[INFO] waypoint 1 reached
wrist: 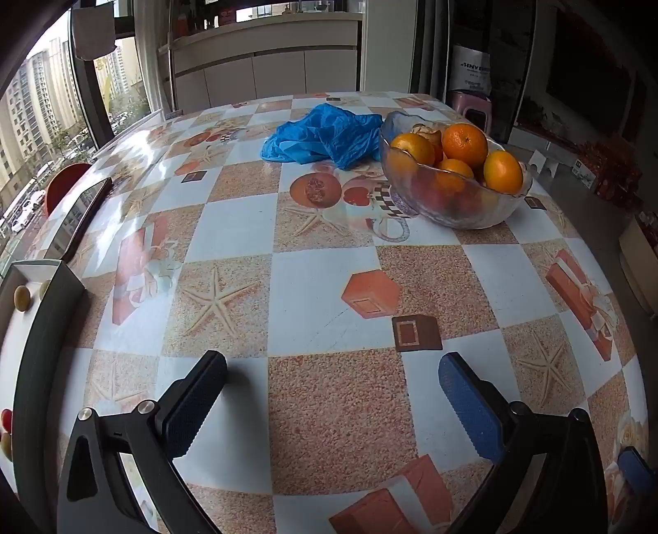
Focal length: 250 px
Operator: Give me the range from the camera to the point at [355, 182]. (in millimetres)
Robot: 201
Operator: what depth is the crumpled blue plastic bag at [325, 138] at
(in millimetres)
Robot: 201
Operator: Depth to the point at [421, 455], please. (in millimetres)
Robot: 87
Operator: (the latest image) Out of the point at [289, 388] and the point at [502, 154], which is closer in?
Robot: point at [289, 388]
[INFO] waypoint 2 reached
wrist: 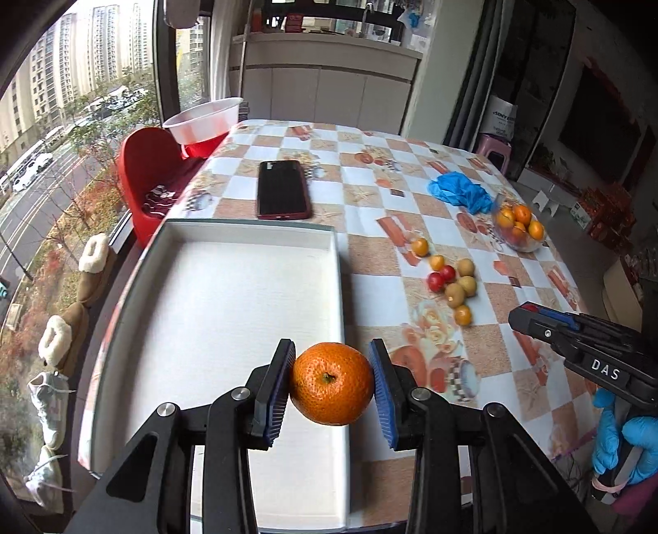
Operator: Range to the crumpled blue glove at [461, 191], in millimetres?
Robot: 405
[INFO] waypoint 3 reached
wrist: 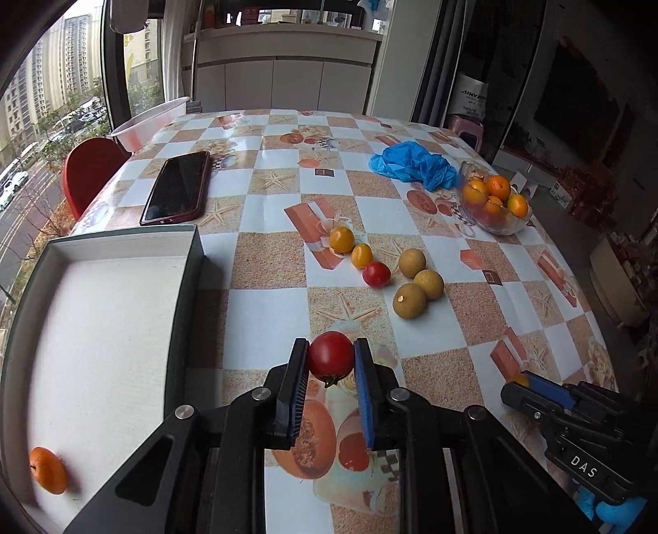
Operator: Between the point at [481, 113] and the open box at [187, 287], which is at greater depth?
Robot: point at [481, 113]
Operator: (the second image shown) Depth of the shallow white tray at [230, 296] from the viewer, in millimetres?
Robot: 247
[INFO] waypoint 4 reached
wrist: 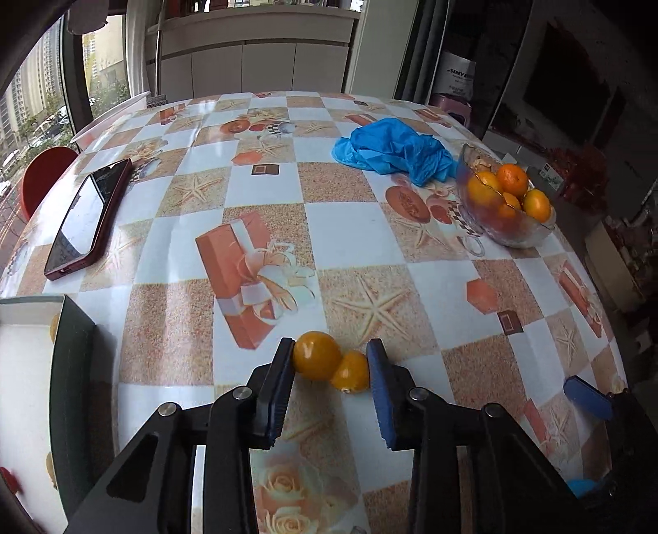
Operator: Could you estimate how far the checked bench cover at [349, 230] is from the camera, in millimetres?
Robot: 184
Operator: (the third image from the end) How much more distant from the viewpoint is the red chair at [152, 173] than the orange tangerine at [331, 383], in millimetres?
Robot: 610
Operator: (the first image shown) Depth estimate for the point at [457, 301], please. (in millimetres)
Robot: 133
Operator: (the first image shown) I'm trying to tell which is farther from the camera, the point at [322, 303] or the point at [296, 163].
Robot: point at [296, 163]
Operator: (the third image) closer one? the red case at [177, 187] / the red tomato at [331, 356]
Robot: red tomato
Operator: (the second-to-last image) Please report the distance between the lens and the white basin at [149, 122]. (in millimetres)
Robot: 631
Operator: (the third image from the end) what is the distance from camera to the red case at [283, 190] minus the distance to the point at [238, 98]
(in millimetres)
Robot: -547
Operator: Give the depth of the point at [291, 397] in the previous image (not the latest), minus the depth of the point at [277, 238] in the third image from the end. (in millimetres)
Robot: -218
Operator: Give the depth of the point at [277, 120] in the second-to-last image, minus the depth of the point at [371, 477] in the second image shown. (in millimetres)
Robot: 279
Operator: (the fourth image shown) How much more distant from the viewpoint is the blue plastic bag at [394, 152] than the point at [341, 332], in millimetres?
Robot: 85
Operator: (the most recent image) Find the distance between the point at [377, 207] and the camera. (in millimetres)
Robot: 205
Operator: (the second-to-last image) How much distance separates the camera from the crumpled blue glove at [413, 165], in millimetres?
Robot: 320
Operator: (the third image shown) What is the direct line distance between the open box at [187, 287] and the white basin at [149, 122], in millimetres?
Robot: 967
